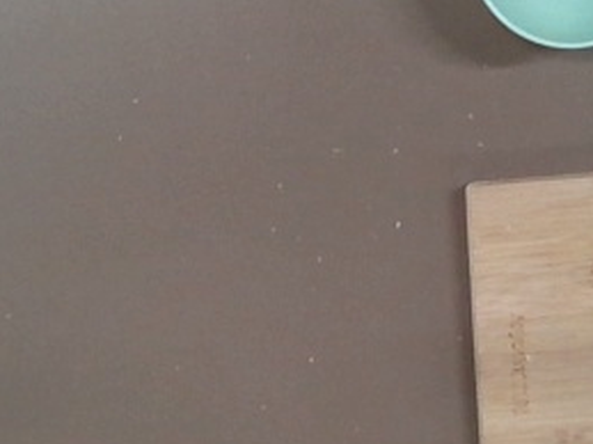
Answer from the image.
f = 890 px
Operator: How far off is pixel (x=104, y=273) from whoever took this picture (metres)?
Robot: Roughly 0.593 m
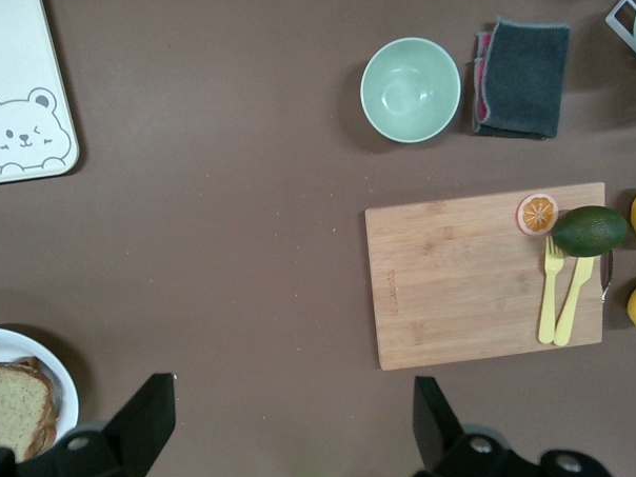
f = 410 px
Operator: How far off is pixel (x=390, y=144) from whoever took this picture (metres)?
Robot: Roughly 0.543 m
